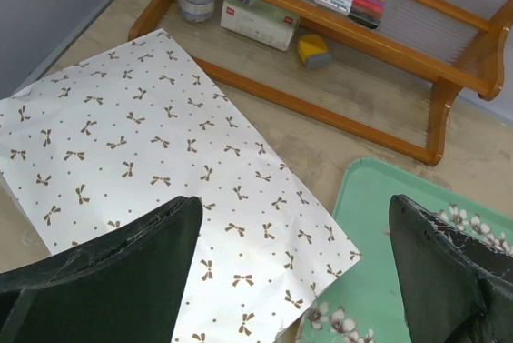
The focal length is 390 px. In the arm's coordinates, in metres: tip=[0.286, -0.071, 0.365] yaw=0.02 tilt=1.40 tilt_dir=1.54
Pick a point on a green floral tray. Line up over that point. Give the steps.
Green floral tray: pixel (353, 322)
Where the gripper would land: (226, 295)
Gap right in the image ≈ 0.171 m
Gap up in the image ≈ 0.001 m
Image right, in the arm's axes = (cos(yaw), sin(yaw)) = (cos(0.02), sin(0.02)) = (1.000, 0.020)
Image up, in the arm's axes = (-sin(yaw), cos(yaw)) = (-0.020, 1.000)
Move = gap right × image right + gap up × image up = 0.171 × (1.000, 0.020) + 0.001 × (-0.020, 1.000) = (0.171, 0.004) m
New position = tip + move = (0.286, -0.071) + (0.171, 0.004) = (0.457, -0.067) m
Distance to move = √(0.171² + 0.004²) = 0.171 m
Lined up already (within 0.02 m)? 0.171 ≥ 0.02, so no
